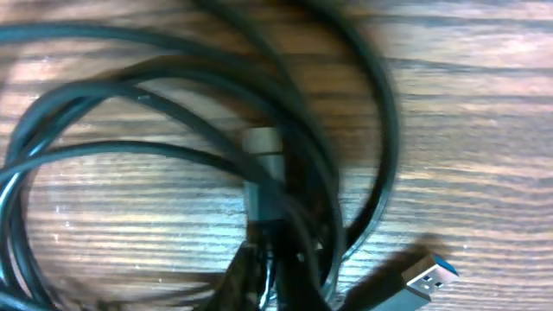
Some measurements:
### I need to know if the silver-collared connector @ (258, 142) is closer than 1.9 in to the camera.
no

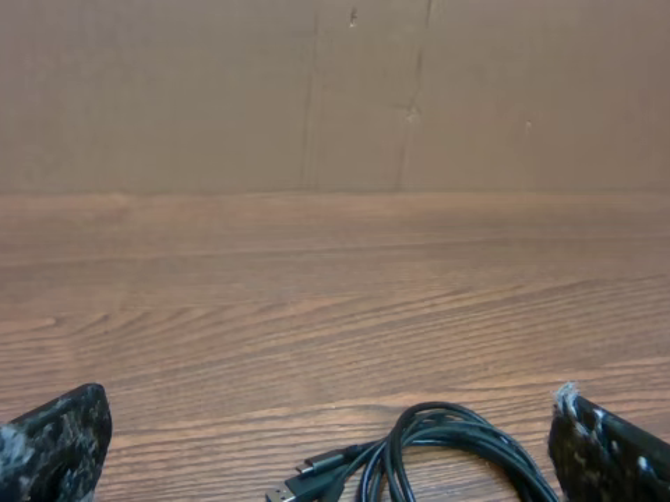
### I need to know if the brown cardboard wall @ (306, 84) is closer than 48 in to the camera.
yes

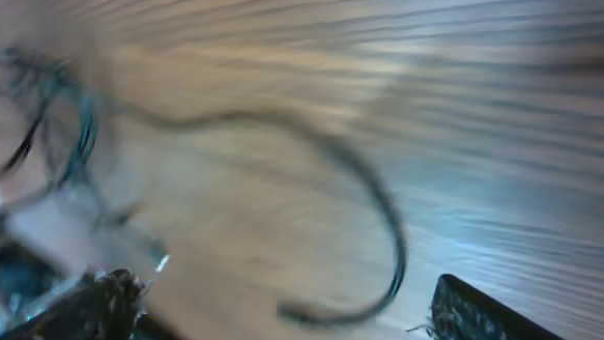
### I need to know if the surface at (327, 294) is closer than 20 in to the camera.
yes

